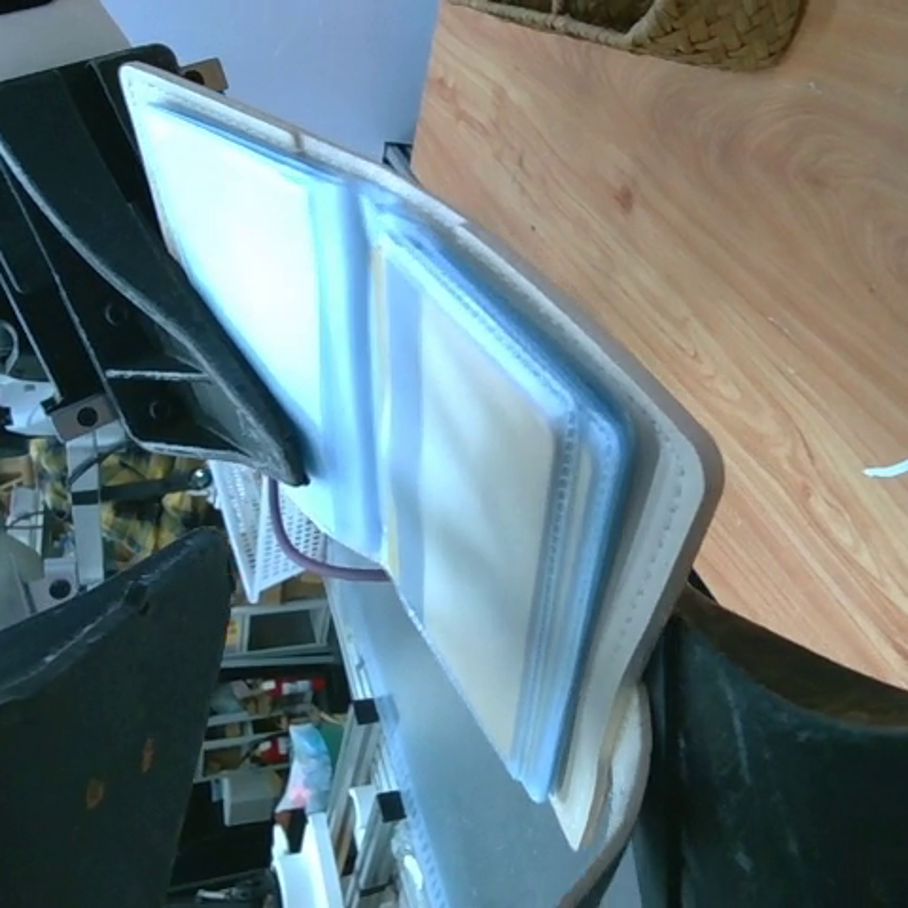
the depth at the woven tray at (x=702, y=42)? 300 millimeters
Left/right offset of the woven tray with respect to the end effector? 102 millimeters right
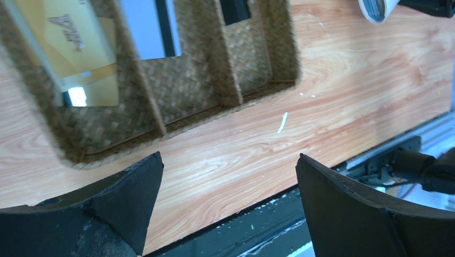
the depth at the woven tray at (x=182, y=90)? 272 millimeters
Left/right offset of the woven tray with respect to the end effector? 57 millimeters left
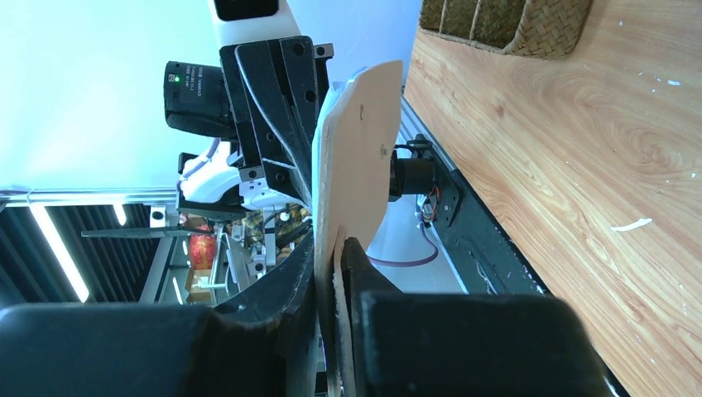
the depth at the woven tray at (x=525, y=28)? 304 millimeters
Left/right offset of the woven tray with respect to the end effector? 159 millimeters right
